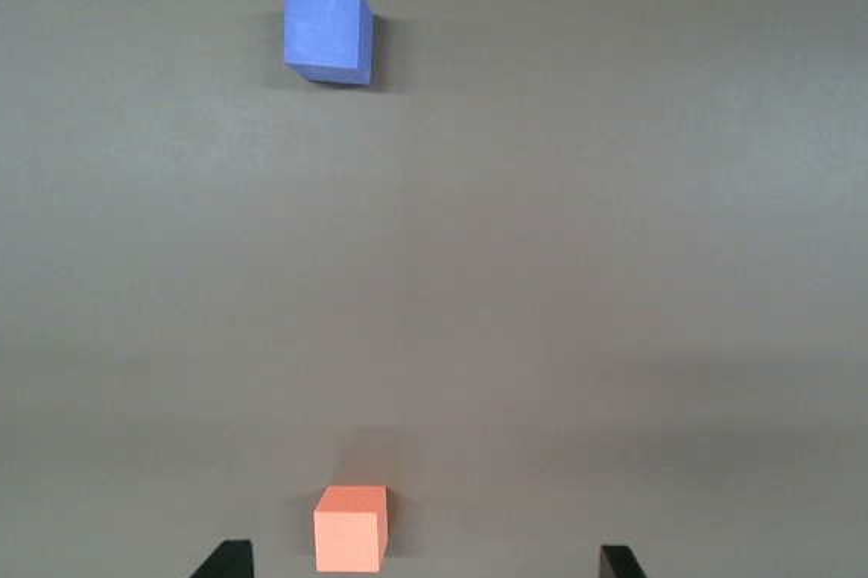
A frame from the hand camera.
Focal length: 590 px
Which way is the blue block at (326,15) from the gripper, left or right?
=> Left.
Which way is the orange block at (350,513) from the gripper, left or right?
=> Left.
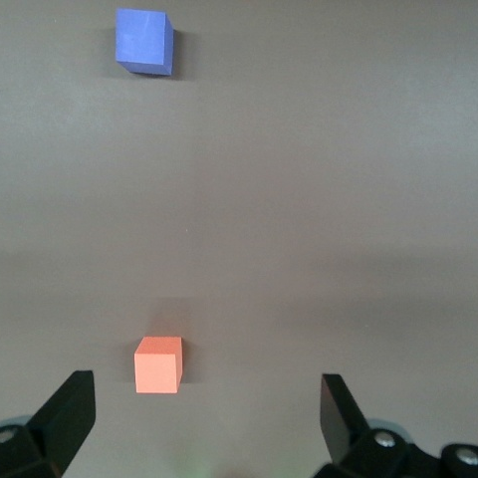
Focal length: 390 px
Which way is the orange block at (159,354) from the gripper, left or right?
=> Left.
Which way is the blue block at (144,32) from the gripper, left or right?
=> Left.
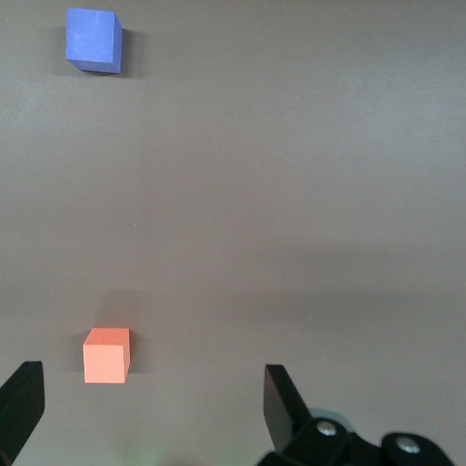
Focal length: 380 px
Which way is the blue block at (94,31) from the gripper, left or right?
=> Left.
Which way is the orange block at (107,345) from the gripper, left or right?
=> Left.
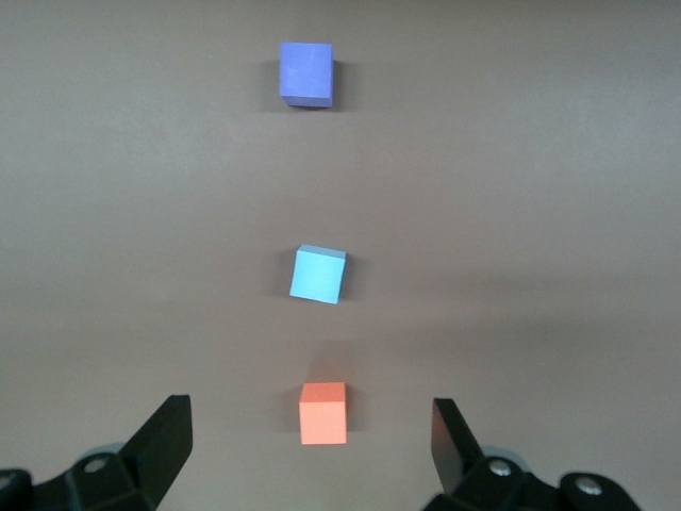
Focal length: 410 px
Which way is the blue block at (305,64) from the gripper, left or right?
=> Left.
